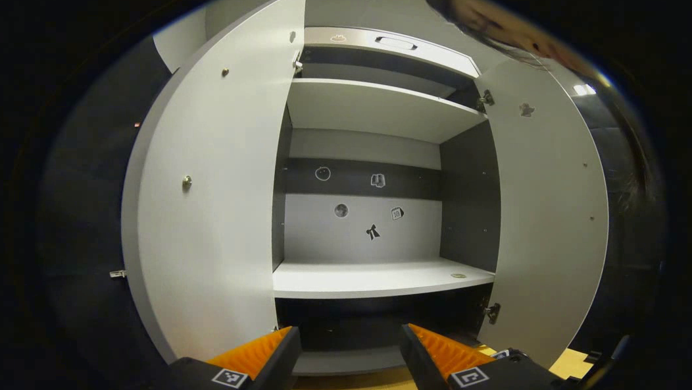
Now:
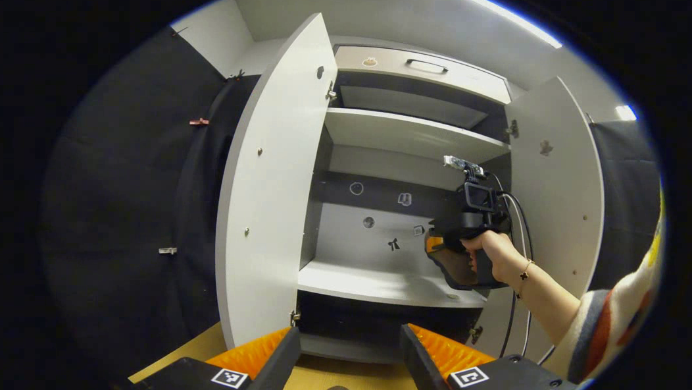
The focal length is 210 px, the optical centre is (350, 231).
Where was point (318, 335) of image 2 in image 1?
[309, 351]
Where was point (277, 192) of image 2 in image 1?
[241, 146]
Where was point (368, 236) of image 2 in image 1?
[343, 226]
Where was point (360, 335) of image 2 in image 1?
[361, 342]
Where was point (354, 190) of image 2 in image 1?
[321, 175]
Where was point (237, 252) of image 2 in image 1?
[174, 225]
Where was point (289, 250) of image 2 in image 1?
[258, 240]
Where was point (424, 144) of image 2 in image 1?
[394, 119]
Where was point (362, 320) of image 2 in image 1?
[355, 324]
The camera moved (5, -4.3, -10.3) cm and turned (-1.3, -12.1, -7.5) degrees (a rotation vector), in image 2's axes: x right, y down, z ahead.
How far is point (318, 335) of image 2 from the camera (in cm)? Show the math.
Same point in image 1: (309, 351)
Lens distortion: too large to triangulate
Depth by eye ≈ 51.4 cm
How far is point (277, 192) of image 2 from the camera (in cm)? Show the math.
Same point in image 1: (241, 146)
Lens distortion: too large to triangulate
Depth by eye ≈ 28.5 cm
